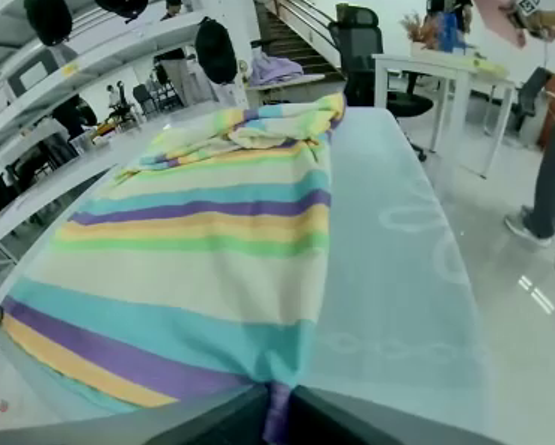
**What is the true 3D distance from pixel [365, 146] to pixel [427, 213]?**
~164 mm

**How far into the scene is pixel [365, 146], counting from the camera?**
~312 mm

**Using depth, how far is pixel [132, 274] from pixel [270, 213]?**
~140 mm

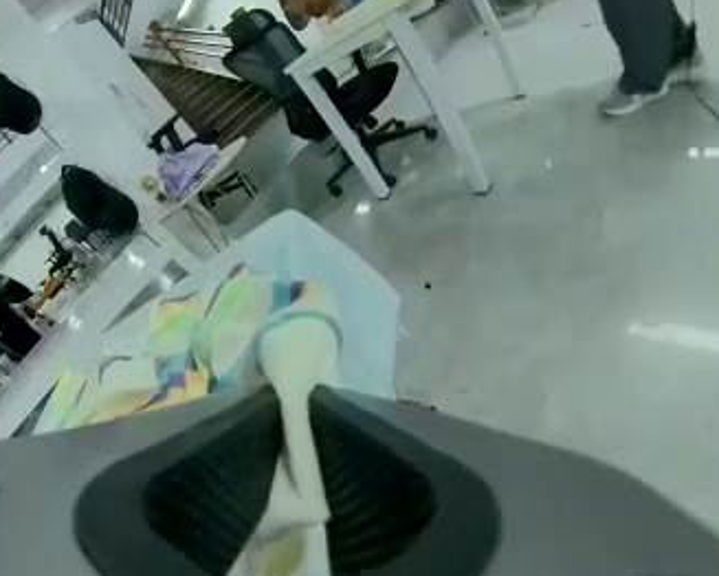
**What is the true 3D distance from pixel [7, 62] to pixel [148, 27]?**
~5286 mm

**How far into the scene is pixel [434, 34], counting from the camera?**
~2623 mm

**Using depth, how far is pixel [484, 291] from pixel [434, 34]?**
~2913 mm

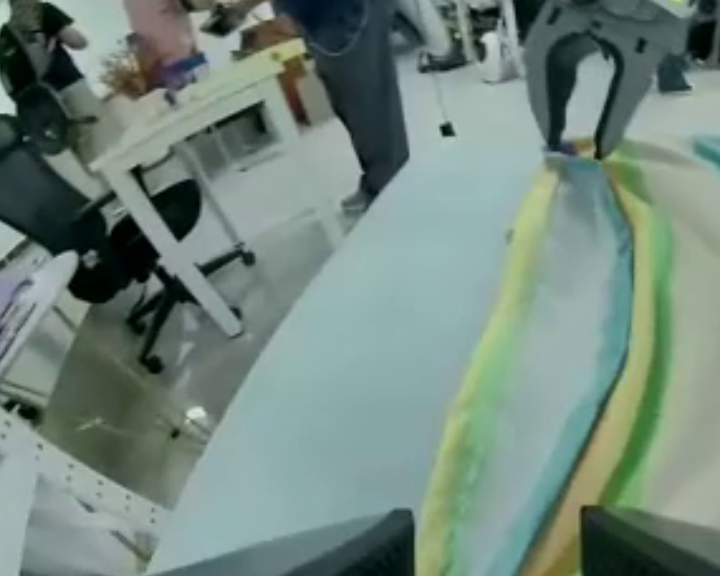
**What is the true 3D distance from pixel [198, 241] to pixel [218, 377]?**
~1177 mm

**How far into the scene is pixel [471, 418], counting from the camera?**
~184 mm

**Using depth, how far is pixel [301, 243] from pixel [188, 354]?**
~678 mm

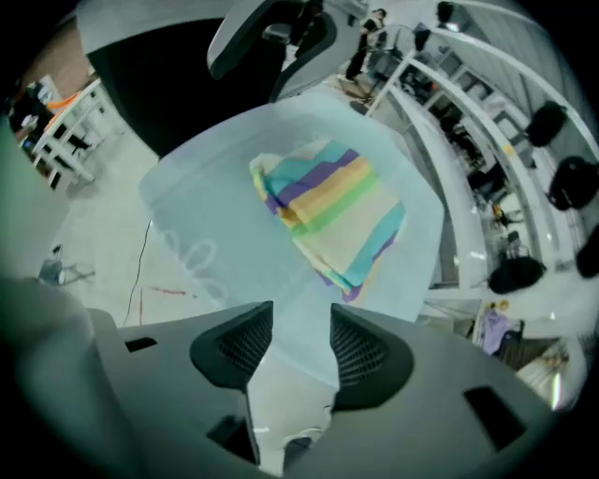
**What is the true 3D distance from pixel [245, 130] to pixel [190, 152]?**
~124 mm

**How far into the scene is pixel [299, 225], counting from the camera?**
~176 mm

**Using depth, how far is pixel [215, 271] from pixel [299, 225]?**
~133 mm

